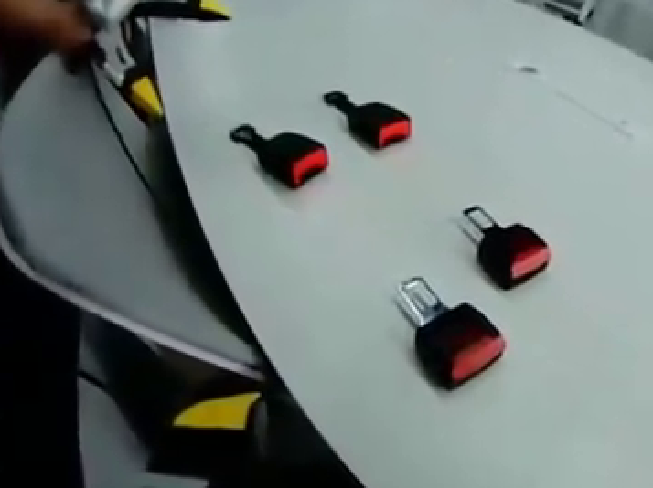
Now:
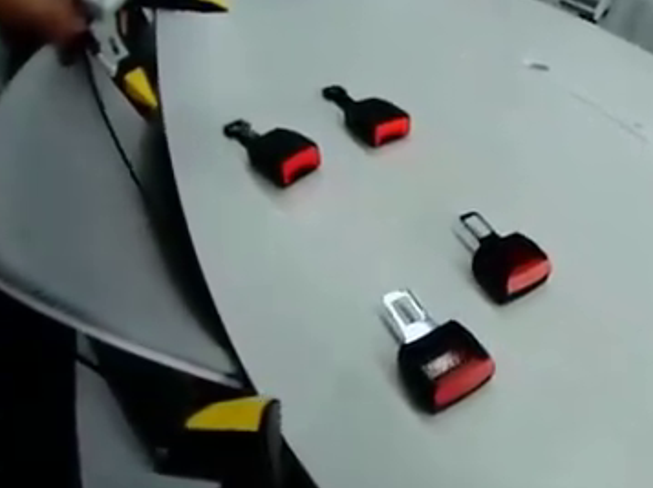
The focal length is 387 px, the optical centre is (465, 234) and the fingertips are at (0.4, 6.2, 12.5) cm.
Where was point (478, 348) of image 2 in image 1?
[489, 327]
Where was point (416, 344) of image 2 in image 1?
[430, 327]
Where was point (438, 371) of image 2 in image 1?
[452, 350]
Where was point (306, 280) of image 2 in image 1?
[322, 273]
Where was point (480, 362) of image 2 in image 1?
[491, 341]
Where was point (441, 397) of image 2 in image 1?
[457, 373]
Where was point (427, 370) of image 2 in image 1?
[442, 349]
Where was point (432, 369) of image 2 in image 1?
[447, 348]
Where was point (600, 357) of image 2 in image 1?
[600, 338]
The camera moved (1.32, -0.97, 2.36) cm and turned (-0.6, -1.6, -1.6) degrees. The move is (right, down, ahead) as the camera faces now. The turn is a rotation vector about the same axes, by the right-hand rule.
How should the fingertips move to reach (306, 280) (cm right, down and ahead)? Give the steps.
In image 1: (322, 273)
Lens distortion: too large to triangulate
Depth by eye ≈ 27.2 cm
Right of the camera ≈ -11.9 cm
Down from the camera ≈ 3.4 cm
From the fingertips = (right, down, depth) - fingertips = (-11.9, 3.4, 27.2) - (0.4, 6.2, 12.5) = (-12.3, -2.8, 14.7) cm
Between the fingers? no
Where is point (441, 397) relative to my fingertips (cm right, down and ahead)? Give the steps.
In image 1: (457, 373)
Lens distortion: too large to triangulate
Depth by eye ≈ 21.5 cm
Right of the camera ≈ -1.4 cm
Down from the camera ≈ 9.7 cm
From the fingertips = (right, down, depth) - fingertips = (-1.4, 9.7, 21.5) - (0.4, 6.2, 12.5) = (-1.8, 3.5, 9.0) cm
Between the fingers? no
